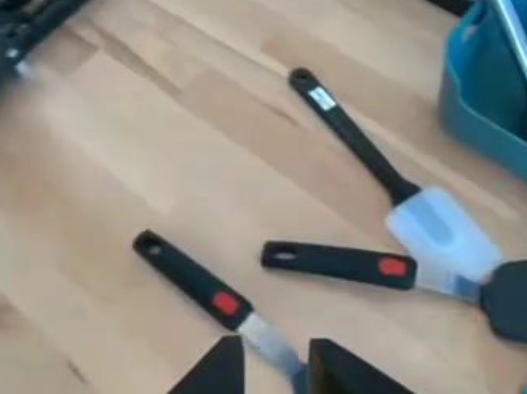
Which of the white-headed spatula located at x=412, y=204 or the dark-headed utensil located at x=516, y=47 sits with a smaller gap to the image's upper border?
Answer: The dark-headed utensil
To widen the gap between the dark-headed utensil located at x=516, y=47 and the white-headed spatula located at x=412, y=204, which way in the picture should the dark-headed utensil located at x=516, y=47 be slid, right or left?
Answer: Right
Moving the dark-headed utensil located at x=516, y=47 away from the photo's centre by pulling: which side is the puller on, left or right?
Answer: Right
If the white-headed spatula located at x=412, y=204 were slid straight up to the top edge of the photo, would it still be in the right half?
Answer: Yes
